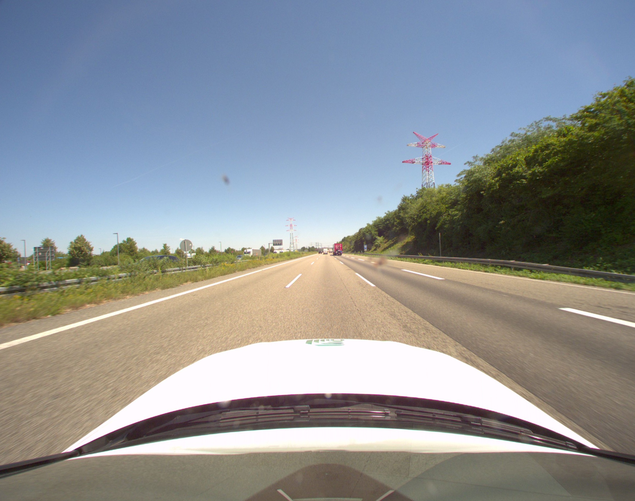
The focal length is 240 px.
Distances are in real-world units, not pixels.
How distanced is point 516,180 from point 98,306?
83.5ft

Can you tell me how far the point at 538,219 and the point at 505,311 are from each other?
15.6m

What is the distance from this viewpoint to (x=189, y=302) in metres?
7.23

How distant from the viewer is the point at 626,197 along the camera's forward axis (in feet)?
40.5

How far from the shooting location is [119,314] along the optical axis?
240 inches

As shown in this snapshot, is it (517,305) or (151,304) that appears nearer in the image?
(517,305)

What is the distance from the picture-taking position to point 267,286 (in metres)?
10.4

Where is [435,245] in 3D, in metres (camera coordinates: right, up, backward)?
(15.36, 0.48, -31.98)

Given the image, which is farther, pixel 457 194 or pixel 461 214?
pixel 457 194

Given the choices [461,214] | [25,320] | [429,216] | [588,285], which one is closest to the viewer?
[25,320]

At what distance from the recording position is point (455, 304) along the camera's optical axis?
20.9ft

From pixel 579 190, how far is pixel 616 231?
3.38 m

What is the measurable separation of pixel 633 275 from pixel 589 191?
7.14 m

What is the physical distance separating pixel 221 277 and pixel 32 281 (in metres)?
8.19

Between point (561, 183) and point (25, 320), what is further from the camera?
point (561, 183)

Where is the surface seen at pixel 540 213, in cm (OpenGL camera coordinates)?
(1511, 241, -1642)

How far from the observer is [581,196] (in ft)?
47.5

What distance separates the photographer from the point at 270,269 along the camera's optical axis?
2069 centimetres

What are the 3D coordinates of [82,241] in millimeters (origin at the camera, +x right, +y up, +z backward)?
(-51374, 1593, -51031)

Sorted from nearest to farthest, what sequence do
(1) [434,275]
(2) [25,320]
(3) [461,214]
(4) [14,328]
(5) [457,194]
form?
(4) [14,328] < (2) [25,320] < (1) [434,275] < (3) [461,214] < (5) [457,194]

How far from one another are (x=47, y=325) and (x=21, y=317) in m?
1.00

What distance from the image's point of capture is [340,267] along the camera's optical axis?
20999 millimetres

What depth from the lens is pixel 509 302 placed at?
21.1ft
